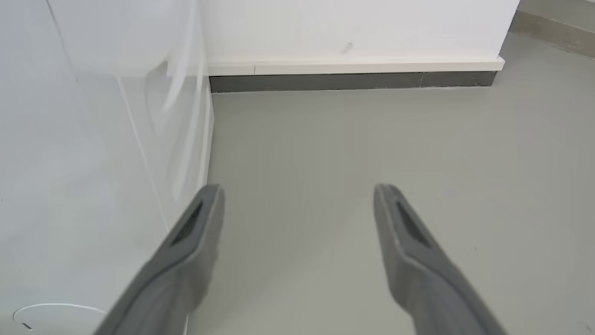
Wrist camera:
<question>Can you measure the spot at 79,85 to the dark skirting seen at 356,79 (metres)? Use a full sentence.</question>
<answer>A string stretched from the spot at 79,85 to the dark skirting seen at 356,79 would measure 0.752 m.</answer>
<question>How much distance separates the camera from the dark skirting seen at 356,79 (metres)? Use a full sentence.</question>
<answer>The z-distance from the camera to the dark skirting seen at 356,79 is 0.895 m.</answer>
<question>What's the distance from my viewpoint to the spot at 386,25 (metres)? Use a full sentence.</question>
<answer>The range from the camera to the spot at 386,25 is 0.816 m.</answer>
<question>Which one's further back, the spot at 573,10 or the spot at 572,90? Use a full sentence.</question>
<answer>As for the spot at 573,10 and the spot at 572,90, the farther away is the spot at 573,10.</answer>
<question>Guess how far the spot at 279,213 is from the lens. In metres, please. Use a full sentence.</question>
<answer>In this image, the depth of the spot at 279,213 is roughly 0.632 m.</answer>
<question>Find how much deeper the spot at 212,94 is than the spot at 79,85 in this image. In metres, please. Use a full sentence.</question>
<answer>The camera's distance to the spot at 212,94 is greater than its distance to the spot at 79,85 by 0.685 m.</answer>
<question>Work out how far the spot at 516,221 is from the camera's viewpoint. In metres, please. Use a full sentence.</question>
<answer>The depth at the spot at 516,221 is 0.626 m.</answer>
